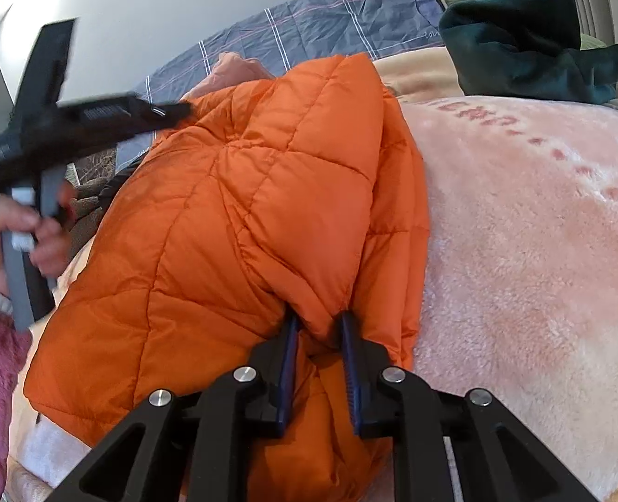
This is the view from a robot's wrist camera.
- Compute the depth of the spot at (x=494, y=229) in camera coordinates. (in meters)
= 0.125
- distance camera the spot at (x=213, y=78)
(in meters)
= 0.388
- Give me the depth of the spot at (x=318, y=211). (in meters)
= 0.111
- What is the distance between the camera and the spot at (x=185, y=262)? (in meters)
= 0.101
